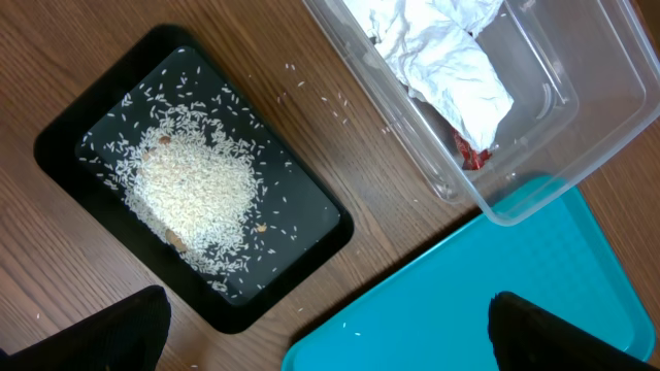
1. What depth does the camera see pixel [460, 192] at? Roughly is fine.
Somewhere near 38 centimeters.
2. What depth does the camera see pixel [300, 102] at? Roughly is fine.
Somewhere near 35 centimeters.
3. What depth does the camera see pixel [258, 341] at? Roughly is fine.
Somewhere near 40 centimeters.
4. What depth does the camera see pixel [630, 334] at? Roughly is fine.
Somewhere near 44 centimeters.
